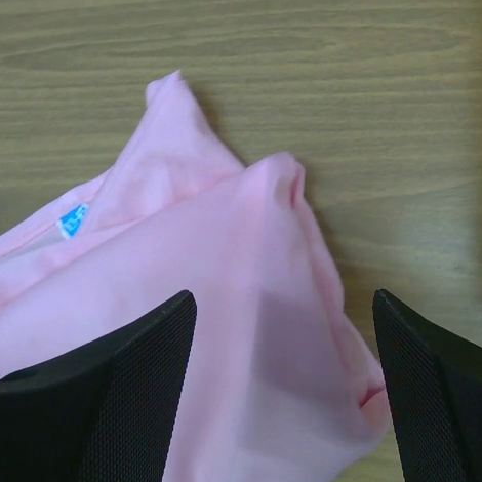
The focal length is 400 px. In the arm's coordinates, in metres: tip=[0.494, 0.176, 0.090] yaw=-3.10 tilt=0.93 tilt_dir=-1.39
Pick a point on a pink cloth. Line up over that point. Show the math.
Pink cloth: pixel (282, 405)
Where the gripper would land: (300, 292)
Error right in the picture ≈ -0.007 m
Error up in the picture ≈ -0.050 m
Picture right, in the arm's axes = (cos(yaw), sin(yaw)) = (cos(-3.10), sin(-3.10)) = (-0.999, -0.042)
Picture up, in the arm's axes = (-sin(yaw), cos(yaw)) = (0.042, -0.999)
Move = error right · picture right + error up · picture up = -0.007 · (-0.999, -0.042) + (-0.050) · (0.042, -0.999) = (0.005, 0.050) m
Target = tip + move = (0.494, 0.176) + (0.005, 0.050) = (0.499, 0.226) m
Distance to move = √(0.005² + 0.050²) = 0.050 m
Lined up before moving (within 0.02 m)? 0.050 ≥ 0.02, so no
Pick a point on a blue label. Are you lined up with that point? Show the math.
Blue label: pixel (71, 221)
Where the gripper would land: (300, 292)
Error right in the picture ≈ -0.142 m
Error up in the picture ≈ 0.041 m
Picture right, in the arm's axes = (cos(yaw), sin(yaw)) = (cos(-3.10), sin(-3.10)) = (-0.999, -0.042)
Picture up, in the arm's axes = (-sin(yaw), cos(yaw)) = (0.042, -0.999)
Move = error right · picture right + error up · picture up = -0.142 · (-0.999, -0.042) + 0.041 · (0.042, -0.999) = (0.144, -0.035) m
Target = tip + move = (0.494, 0.176) + (0.144, -0.035) = (0.638, 0.141) m
Distance to move = √(0.144² + (-0.035)²) = 0.148 m
Lined up (within 0.02 m)? 0.148 ≥ 0.02, so no
